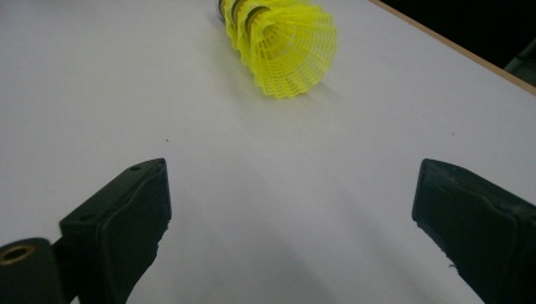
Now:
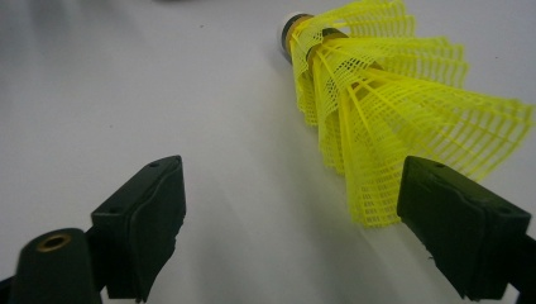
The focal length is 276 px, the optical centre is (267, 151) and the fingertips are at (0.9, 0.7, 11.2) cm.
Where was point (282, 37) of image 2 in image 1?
[219, 4]
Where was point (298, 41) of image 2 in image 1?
[228, 2]
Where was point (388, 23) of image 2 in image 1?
out of view
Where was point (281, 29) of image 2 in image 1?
[217, 1]
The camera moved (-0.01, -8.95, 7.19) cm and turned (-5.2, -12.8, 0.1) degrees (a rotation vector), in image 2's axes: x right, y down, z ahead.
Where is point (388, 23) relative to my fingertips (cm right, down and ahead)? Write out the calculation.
Match in image 1: out of view, so can't triangulate
Depth by eye: about 11.9 cm
Right of the camera = (x - centre x) * depth / focal length = (388 - 267) * 11.9 / 276 = 5.2 cm
Down from the camera = (y - centre y) * depth / focal length = (23 - 151) * 11.9 / 276 = -5.5 cm
From the fingertips = (right, down, depth) - fingertips = (5.2, -5.5, 11.9) - (0.9, 0.7, 11.2) = (4.3, -6.2, 0.7) cm
Between the fingers? no
